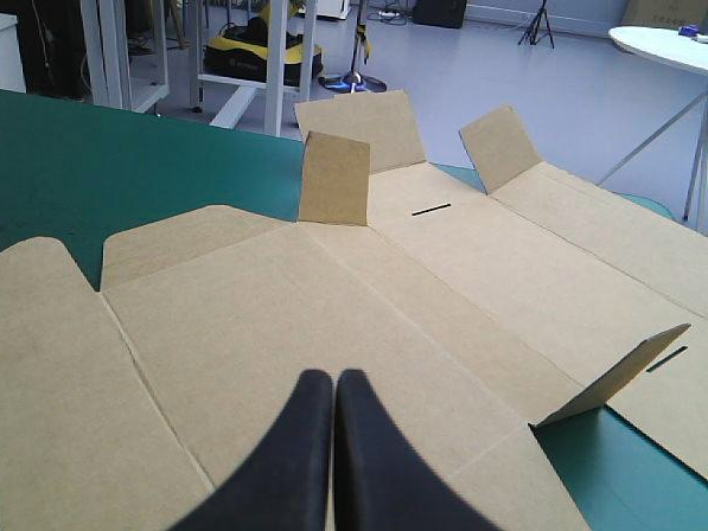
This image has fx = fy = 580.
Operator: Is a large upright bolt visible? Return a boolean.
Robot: False
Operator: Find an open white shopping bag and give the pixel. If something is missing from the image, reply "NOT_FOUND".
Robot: NOT_FOUND
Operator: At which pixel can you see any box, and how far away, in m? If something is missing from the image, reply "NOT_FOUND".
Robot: (340, 321), 0.47 m
